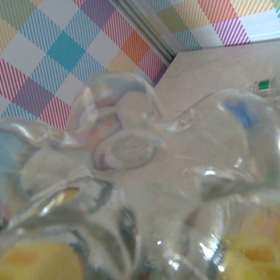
Operator: What distance is point (x=79, y=76) from the camera at?
Robot: Around 0.737m.
Operator: In this picture, how far from the camera is point (x=212, y=54)?
Robot: Around 0.684m.
Operator: Could you estimate how far point (x=1, y=98) is from the camera?
Robot: Around 0.637m.
Operator: Tell me how far into the scene point (x=212, y=73) sits, measured from the camera.
Robot: Around 0.636m.
Operator: Say the depth of point (x=233, y=67).
Robot: Around 0.591m.
Operator: What's the camera's distance to point (x=187, y=20)?
Robot: Around 0.662m.
Operator: Next, the distance between point (x=187, y=20) and point (x=79, y=76).
Robot: Around 0.371m.
Operator: How far is point (x=217, y=66) from me, looking through this camera?
Robot: Around 0.637m.
